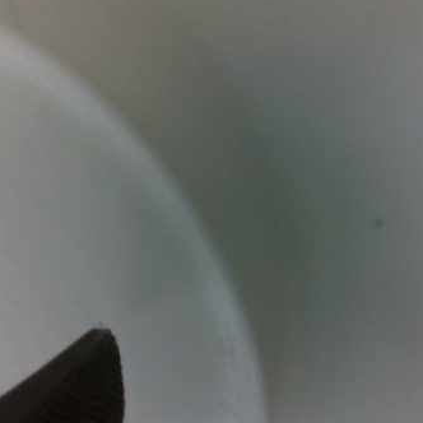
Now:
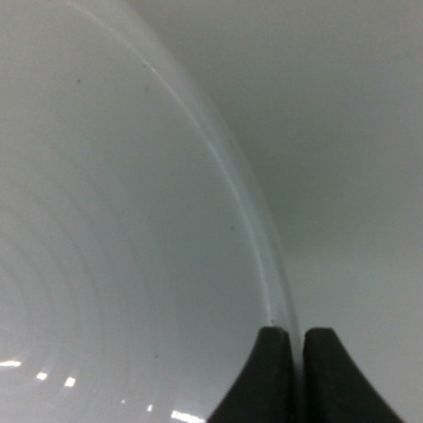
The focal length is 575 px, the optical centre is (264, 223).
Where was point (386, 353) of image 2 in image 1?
out of view
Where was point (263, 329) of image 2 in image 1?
on the gripper
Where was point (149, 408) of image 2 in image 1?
out of view
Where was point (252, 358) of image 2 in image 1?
on the gripper
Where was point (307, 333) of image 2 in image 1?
on the gripper
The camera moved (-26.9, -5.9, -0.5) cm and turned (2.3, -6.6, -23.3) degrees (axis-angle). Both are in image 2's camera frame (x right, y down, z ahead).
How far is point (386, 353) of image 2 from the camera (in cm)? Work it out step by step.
Same point in image 1: out of view, so can't triangulate
Estimated depth: about 22.2 cm
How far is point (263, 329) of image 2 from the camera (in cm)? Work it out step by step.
Same point in image 1: it moves with the camera, so can't triangulate
Estimated depth: about 11.7 cm
